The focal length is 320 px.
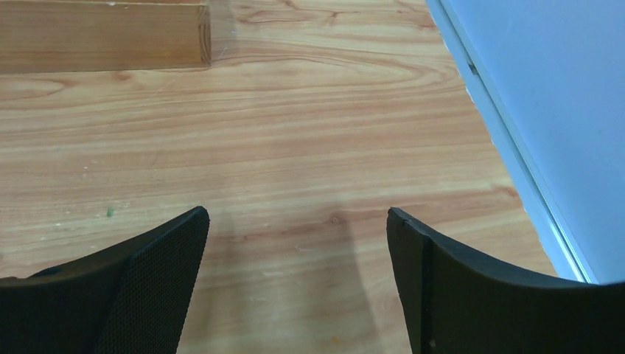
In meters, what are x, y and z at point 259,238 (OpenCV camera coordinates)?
(-0.028, 0.035, 0.176)

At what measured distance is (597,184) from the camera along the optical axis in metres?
0.27

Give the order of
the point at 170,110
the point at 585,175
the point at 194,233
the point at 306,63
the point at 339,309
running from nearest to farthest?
the point at 194,233 < the point at 339,309 < the point at 170,110 < the point at 306,63 < the point at 585,175

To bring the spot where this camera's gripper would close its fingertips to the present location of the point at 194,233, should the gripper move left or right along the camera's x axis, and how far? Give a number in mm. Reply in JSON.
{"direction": "left", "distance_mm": 42}

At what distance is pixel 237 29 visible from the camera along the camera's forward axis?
0.23 m

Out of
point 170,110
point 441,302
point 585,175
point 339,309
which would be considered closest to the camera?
point 441,302

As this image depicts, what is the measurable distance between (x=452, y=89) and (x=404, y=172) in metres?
0.10

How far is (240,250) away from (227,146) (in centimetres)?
6.4

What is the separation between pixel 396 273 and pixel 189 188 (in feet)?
0.39

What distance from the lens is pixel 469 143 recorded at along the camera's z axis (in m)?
0.24

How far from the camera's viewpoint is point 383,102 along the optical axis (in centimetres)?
23.9

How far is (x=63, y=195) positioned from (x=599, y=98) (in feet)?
1.27

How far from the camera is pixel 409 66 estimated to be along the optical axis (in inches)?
10.33

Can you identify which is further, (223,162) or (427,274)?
(223,162)

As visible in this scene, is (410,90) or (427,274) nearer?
(427,274)

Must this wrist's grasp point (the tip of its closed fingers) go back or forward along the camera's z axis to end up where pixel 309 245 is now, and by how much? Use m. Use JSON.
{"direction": "forward", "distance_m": 0.033}

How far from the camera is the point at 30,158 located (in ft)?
0.54

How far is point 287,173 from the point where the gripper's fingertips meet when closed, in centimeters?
5.2

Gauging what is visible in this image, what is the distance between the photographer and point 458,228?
8.27 inches

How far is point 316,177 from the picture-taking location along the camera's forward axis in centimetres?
20.0

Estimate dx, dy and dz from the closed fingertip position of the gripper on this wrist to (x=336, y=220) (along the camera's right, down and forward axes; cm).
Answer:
(2.2, 0.8, 4.2)

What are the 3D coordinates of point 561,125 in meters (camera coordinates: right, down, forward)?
(0.233, -0.046, 0.289)

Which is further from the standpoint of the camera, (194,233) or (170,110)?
(170,110)

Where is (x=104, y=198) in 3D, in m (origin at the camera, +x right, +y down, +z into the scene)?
(-0.108, 0.012, 0.165)

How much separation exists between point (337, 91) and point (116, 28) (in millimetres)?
141

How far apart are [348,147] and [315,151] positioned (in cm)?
2.4

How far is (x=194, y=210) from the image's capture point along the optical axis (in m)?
0.14
